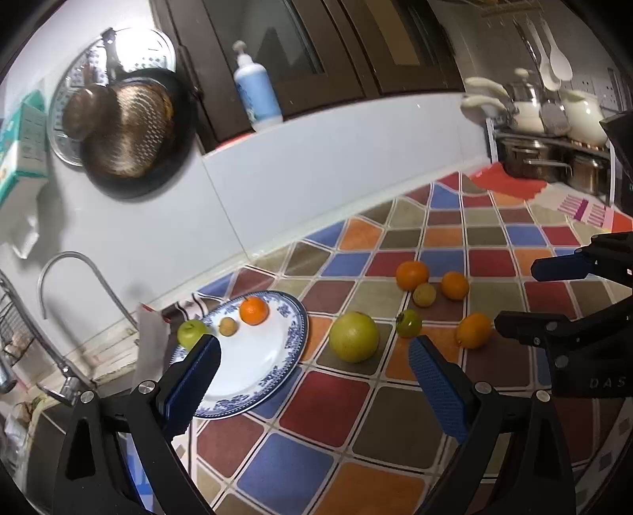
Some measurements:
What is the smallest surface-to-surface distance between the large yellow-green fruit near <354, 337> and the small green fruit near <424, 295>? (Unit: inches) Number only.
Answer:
2.5
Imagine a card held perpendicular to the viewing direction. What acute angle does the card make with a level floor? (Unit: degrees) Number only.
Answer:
63
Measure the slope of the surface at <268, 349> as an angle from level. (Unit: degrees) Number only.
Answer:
6
